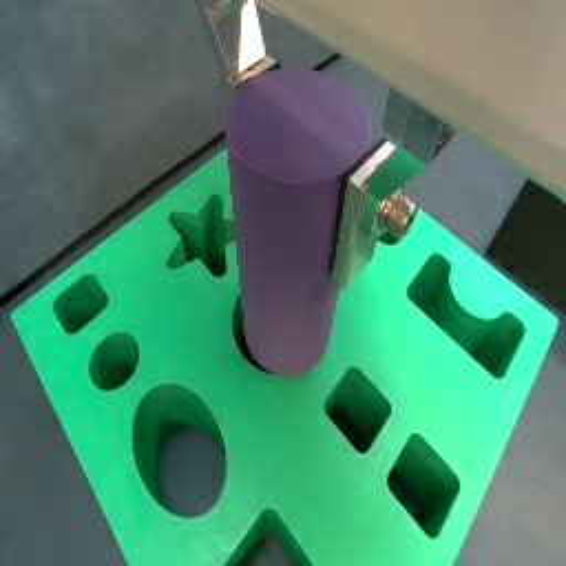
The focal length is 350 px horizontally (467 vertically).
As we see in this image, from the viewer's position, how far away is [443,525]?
15.3 centimetres

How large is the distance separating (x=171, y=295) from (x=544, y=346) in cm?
21.6

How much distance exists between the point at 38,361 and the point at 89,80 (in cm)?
18.6

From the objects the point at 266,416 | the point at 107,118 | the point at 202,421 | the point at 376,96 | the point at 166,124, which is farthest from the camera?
the point at 376,96

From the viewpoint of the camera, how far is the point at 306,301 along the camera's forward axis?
137mm

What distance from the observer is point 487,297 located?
209 mm

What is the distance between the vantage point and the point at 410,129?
0.322 feet

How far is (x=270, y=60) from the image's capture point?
13.5 cm

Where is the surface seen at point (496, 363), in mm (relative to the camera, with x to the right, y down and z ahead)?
(139, 37, 217)

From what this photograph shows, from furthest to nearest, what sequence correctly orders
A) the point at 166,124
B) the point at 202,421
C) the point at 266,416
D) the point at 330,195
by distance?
1. the point at 166,124
2. the point at 202,421
3. the point at 266,416
4. the point at 330,195

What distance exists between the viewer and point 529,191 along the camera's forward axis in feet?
0.81

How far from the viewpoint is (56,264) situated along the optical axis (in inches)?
10.83

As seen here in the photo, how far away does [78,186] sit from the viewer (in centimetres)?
28.2

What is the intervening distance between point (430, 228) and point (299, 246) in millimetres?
152

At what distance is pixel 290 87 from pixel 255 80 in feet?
0.04

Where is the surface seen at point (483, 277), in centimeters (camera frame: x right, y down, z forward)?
(13.0, -0.4, 21.6)

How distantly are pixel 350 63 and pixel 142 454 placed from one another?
0.40 meters

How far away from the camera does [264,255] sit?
0.408 feet

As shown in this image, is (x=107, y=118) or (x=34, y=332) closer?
(x=34, y=332)

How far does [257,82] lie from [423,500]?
186mm

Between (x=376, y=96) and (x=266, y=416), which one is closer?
(x=266, y=416)

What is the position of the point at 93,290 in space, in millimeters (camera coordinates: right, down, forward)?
(-116, 3, 219)

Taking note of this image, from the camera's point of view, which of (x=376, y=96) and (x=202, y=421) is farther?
(x=376, y=96)
